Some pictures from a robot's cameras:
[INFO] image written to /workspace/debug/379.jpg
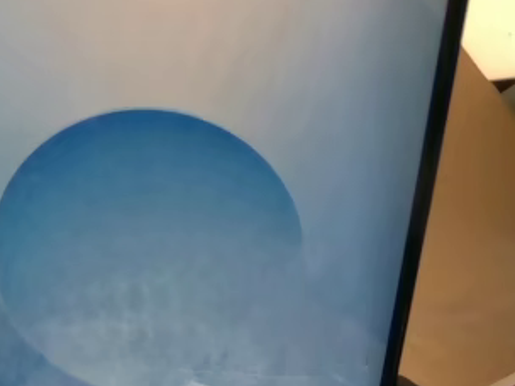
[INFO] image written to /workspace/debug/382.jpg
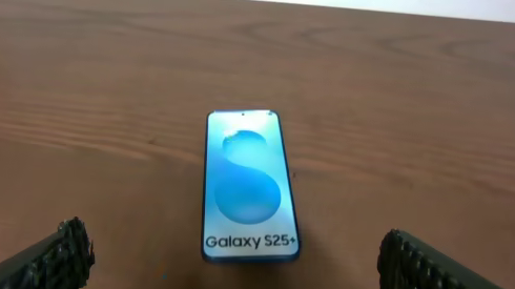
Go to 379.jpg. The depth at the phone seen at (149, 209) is 0.072 metres.
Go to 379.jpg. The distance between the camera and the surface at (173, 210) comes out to 0.073 metres.
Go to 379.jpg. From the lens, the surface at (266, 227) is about 0.075 metres away.
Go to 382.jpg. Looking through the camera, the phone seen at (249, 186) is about 0.292 metres away.
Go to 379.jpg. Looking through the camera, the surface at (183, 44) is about 0.066 metres away.
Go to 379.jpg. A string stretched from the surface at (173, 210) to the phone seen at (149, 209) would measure 0.003 metres.
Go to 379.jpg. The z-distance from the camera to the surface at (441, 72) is 0.072 metres.
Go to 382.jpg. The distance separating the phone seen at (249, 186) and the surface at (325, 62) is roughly 0.226 metres.
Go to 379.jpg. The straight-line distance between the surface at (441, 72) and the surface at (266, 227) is 0.028 metres.
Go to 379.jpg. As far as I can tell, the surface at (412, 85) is 0.072 metres from the camera.
